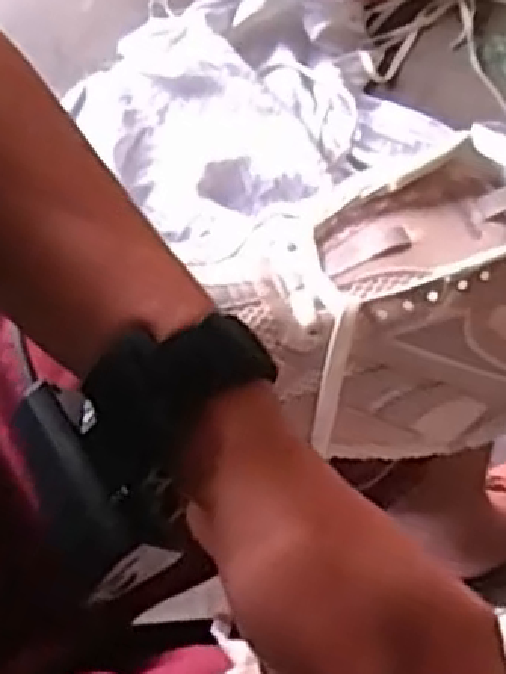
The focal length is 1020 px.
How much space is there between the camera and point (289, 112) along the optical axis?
103.6 centimetres

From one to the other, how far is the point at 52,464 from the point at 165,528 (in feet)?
0.440

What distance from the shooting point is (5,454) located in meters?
0.459

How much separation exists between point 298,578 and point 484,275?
19.6cm

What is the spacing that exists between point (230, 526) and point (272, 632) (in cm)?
3.1

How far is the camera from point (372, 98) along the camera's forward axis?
1.081m

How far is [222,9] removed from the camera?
1076mm

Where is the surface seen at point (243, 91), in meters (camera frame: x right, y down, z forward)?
(-0.010, -0.251, 1.031)

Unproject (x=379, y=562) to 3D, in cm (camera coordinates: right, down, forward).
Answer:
(3.5, 6.3, 29.6)

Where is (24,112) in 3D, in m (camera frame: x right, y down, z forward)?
(-0.073, -0.072, 0.322)

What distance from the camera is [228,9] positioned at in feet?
3.525

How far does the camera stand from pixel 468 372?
1.493 feet

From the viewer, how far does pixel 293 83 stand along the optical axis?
107.6cm

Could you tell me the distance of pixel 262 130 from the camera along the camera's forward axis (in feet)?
3.438

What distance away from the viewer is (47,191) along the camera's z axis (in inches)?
12.23

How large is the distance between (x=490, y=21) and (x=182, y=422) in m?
0.985

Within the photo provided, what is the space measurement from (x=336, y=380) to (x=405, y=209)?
8.7 cm
